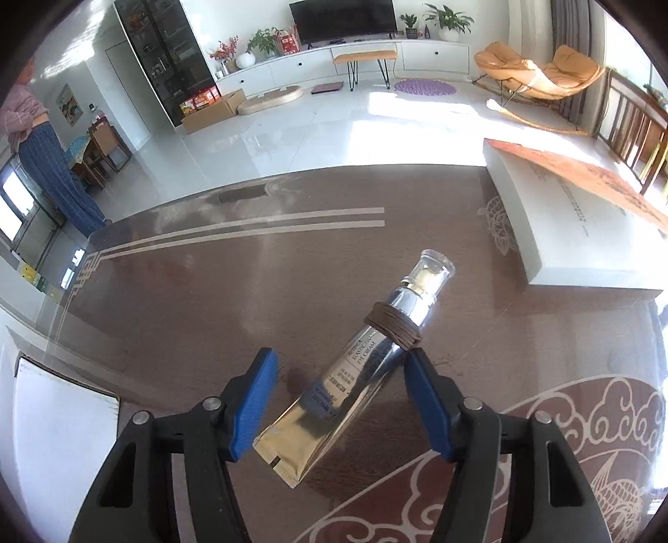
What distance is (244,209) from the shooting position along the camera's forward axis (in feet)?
0.723

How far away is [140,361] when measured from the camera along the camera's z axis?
0.527 feet

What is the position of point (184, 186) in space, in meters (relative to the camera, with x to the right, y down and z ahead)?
(-1.083, -0.703, 1.470)

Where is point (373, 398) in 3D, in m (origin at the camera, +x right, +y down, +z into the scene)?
(0.018, 0.057, 0.122)

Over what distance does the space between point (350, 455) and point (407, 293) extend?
0.289ft

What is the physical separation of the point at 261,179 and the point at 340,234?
4.92 inches

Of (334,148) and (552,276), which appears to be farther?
(334,148)

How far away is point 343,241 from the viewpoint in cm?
17.7

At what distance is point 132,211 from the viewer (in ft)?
5.134

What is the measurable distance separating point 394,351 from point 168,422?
9.8 centimetres

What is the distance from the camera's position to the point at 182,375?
0.148 metres

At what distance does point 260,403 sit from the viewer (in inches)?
3.45

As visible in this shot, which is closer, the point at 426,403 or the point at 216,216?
the point at 426,403

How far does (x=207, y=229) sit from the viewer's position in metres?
0.219

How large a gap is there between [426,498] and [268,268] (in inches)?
6.91

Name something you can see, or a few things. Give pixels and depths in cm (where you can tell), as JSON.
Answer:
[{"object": "gold tube", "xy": [355, 376], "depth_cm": 11.5}, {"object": "brown cord band", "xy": [392, 326]}]

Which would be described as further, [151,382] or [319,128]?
[319,128]

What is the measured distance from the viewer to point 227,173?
4.518ft
